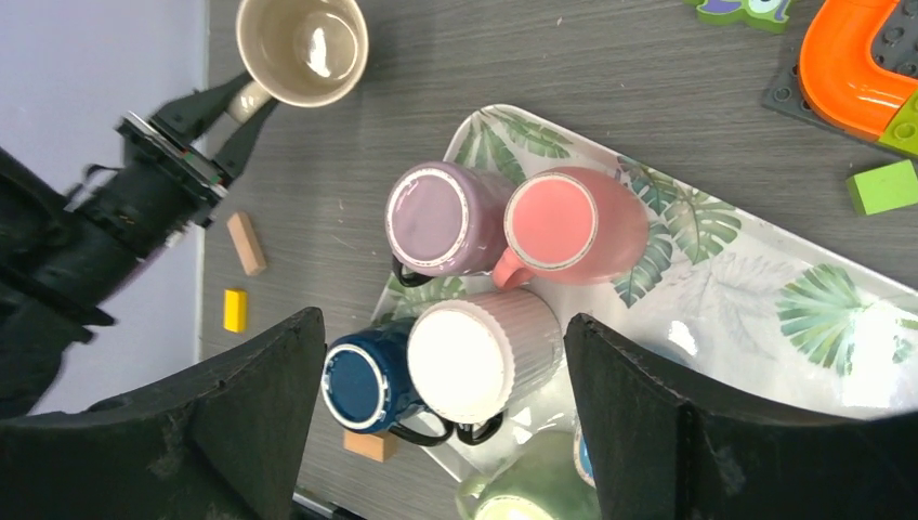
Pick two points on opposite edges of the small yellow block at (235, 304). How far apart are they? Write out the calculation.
Actual size ~ 5.3 cm
Endpoints: (235, 289), (235, 332)
Apparent size = 332 - 289 = 43 px
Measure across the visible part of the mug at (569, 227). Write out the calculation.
Actual size ~ 7.1 cm
Endpoints: (566, 166), (572, 284)
Apparent size = sqrt((572 - 566)**2 + (284 - 166)**2) = 118 px
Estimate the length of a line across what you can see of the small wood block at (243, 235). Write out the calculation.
Actual size ~ 7.8 cm
Endpoints: (235, 214), (257, 273)
Apparent size = sqrt((257 - 235)**2 + (273 - 214)**2) = 63 px
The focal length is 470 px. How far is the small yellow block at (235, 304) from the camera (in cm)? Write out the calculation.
Depth = focal length * actual size / apparent size = 470 * 5.3 / 43 = 57.9 cm
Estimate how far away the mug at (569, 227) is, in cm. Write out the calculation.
Depth = focal length * actual size / apparent size = 470 * 7.1 / 118 = 28.3 cm
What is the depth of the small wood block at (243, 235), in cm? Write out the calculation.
Depth = focal length * actual size / apparent size = 470 * 7.8 / 63 = 58.2 cm
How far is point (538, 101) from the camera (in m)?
0.383
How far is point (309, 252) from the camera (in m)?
0.524
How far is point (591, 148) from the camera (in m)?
0.351
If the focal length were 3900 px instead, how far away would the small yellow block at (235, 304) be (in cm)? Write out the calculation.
Depth = focal length * actual size / apparent size = 3900 * 5.3 / 43 = 480.7 cm
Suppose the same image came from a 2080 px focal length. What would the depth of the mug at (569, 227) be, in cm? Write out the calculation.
Depth = focal length * actual size / apparent size = 2080 * 7.1 / 118 = 125.2 cm
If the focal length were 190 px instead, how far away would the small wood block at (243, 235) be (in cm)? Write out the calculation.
Depth = focal length * actual size / apparent size = 190 * 7.8 / 63 = 23.5 cm
